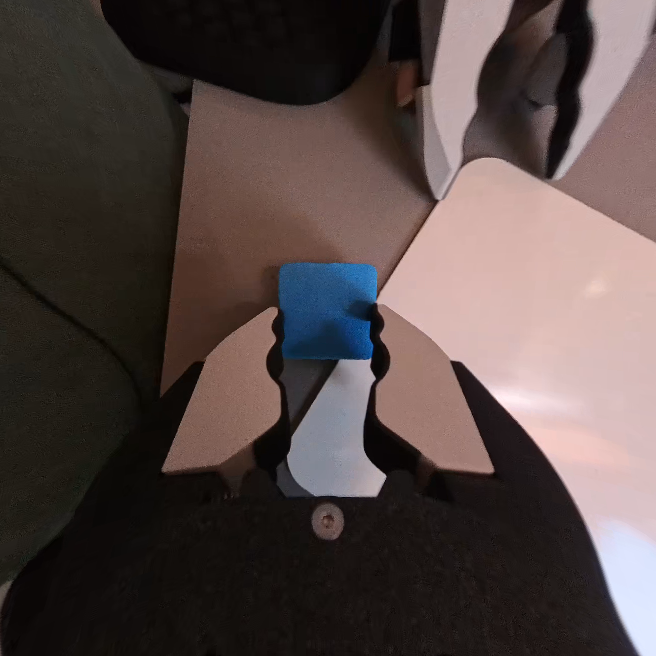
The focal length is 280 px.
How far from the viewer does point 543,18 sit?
0.171m

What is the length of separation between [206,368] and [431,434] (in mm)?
70

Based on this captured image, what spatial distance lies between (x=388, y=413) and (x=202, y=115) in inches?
8.66

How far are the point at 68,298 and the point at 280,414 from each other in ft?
0.399

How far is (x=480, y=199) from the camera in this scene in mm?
167

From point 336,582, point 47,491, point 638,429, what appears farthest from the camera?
point 638,429

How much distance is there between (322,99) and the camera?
176mm

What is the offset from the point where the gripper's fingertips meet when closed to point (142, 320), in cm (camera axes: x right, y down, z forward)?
(-10.7, 0.4, 1.5)

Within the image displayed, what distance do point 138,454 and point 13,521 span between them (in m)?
0.132

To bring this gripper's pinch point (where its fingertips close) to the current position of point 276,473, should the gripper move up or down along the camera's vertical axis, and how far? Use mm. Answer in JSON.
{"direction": "down", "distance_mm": 96}

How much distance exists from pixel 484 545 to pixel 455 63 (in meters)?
0.172

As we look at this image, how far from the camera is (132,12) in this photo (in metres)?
0.172

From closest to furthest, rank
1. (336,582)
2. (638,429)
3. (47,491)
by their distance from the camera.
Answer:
(336,582) < (47,491) < (638,429)

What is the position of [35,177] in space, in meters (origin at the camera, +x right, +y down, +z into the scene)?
(-0.119, -0.061, 0.112)

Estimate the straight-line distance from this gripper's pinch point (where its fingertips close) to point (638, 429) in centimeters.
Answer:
18.6

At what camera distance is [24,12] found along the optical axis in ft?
0.363

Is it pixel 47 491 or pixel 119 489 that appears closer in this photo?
pixel 119 489

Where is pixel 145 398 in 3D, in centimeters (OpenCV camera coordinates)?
(-11.2, 4.3, 16.8)

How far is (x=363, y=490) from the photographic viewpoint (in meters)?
0.162

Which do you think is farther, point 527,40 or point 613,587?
point 527,40

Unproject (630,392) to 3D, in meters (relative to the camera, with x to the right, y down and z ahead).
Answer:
(0.171, 0.036, 0.155)

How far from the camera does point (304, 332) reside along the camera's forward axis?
14.0 cm

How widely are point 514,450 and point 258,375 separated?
71 millimetres

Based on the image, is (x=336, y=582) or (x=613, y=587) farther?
(x=613, y=587)

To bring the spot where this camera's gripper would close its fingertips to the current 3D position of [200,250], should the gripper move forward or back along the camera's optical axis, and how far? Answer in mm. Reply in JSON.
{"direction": "forward", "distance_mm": 34}

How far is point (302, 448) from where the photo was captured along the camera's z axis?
166mm

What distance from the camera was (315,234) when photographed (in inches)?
6.83
